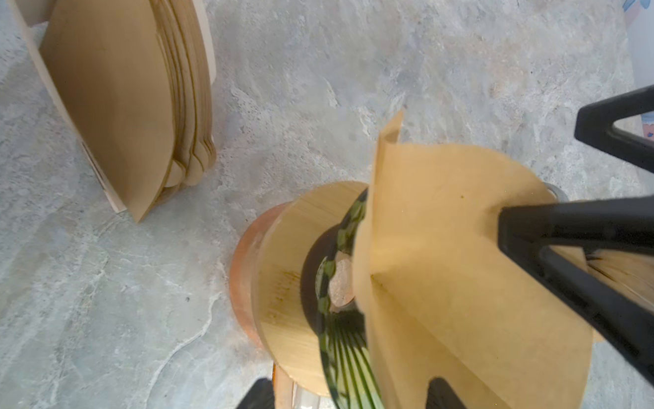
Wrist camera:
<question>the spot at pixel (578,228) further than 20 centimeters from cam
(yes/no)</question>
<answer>no</answer>
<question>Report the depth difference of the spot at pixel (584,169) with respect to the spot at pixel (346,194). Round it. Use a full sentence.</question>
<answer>Depth-wise, the spot at pixel (584,169) exceeds the spot at pixel (346,194) by 27 centimeters.</answer>
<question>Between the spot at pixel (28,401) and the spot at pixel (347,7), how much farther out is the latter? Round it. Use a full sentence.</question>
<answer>The front-to-back separation from the spot at pixel (28,401) back to the spot at pixel (347,7) is 12 centimeters.</answer>
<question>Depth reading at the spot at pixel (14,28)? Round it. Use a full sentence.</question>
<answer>The camera sees the spot at pixel (14,28) at a depth of 21 centimeters.</answer>
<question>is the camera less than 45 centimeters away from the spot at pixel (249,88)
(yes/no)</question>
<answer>yes</answer>
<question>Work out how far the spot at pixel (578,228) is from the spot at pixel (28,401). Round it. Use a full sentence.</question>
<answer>The segment joining the spot at pixel (578,228) and the spot at pixel (28,401) has a length of 27 centimeters.</answer>
